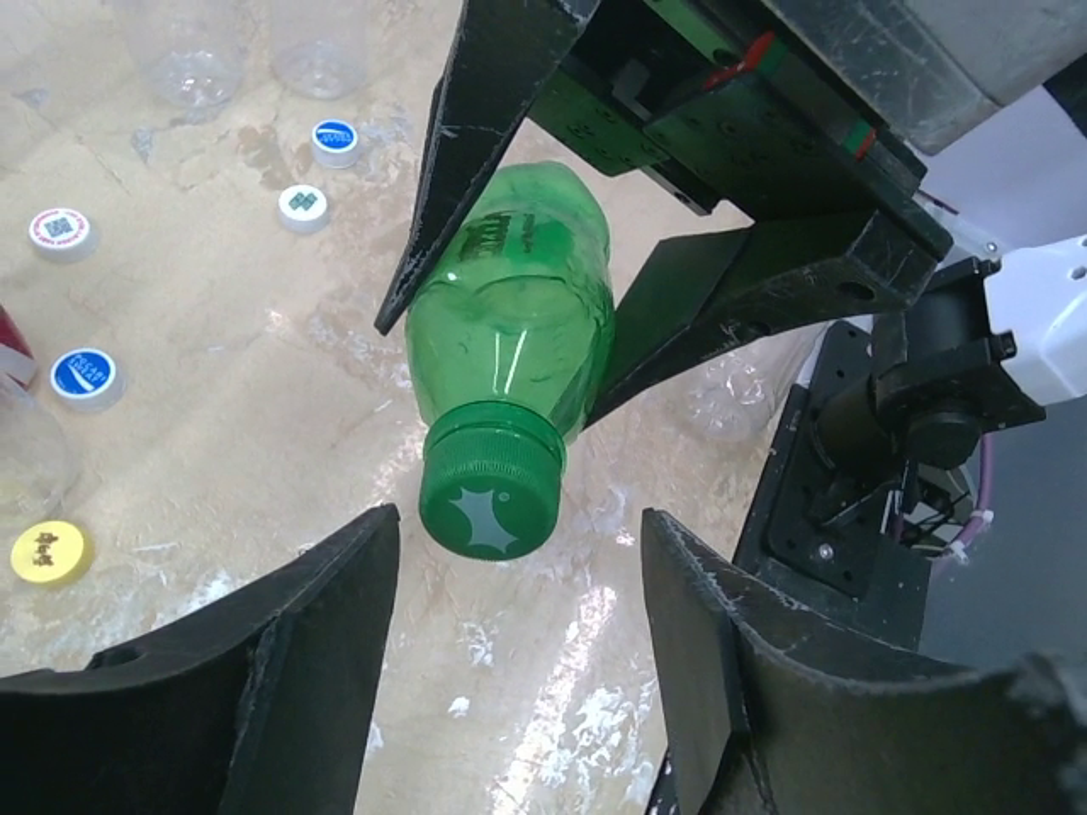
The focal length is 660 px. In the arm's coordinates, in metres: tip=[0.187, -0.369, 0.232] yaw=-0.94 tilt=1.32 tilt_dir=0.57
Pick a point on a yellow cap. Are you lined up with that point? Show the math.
Yellow cap: at (51, 556)
Where the gripper would land if lowered vertically: (517, 522)
Gap right in the image ≈ -0.181 m
Gap up in the image ≈ 0.034 m, ignoring height (the point only appears below the landing spot because of the viewpoint)
Image right, in the arm's axes = (cos(yaw), sin(yaw)) = (cos(-0.94), sin(-0.94)) = (0.590, -0.808)
Image up, in the arm's axes = (-sin(yaw), cos(yaw)) = (0.808, 0.590)
Move = gap right × image right + gap up × image up = -0.181 × (0.590, -0.808) + 0.034 × (0.808, 0.590) = (-0.079, 0.166) m
Target = tip + move = (0.187, -0.369) + (-0.079, 0.166) = (0.108, -0.203) m
Length of the move = √((-0.079)² + 0.166²) = 0.184 m
Lined up (within 0.02 m)? 0.184 ≥ 0.02, so no
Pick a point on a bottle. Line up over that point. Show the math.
Bottle: at (512, 318)
Where the gripper would land if lowered vertically: (517, 522)
Gap right in the image ≈ -0.003 m
Gap up in the image ≈ 0.050 m
Image right, in the arm's axes = (cos(yaw), sin(yaw)) = (cos(-0.94), sin(-0.94)) = (0.590, -0.808)
Image up, in the arm's axes = (-sin(yaw), cos(yaw)) = (0.808, 0.590)
Move = gap right × image right + gap up × image up = -0.003 × (0.590, -0.808) + 0.050 × (0.808, 0.590) = (0.039, 0.032) m
Target = tip + move = (0.187, -0.369) + (0.039, 0.032) = (0.226, -0.337) m
Length of the move = √(0.039² + 0.032²) = 0.050 m
Already lined up (within 0.02 m)? 0.050 ≥ 0.02, so no
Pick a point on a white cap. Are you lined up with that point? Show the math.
White cap: at (303, 204)
Where the gripper would land if lowered vertically: (517, 522)
Gap right in the image ≈ -0.107 m
Gap up in the image ≈ 0.262 m
Image right, in the arm's axes = (cos(yaw), sin(yaw)) = (cos(-0.94), sin(-0.94)) = (0.590, -0.808)
Image up, in the arm's axes = (-sin(yaw), cos(yaw)) = (0.808, 0.590)
Move = gap right × image right + gap up × image up = -0.107 × (0.590, -0.808) + 0.262 × (0.808, 0.590) = (0.149, 0.241) m
Target = tip + move = (0.187, -0.369) + (0.149, 0.241) = (0.336, -0.128) m
Length of the move = √(0.149² + 0.241²) = 0.283 m
Lined up (within 0.02 m)? 0.283 ≥ 0.02, so no
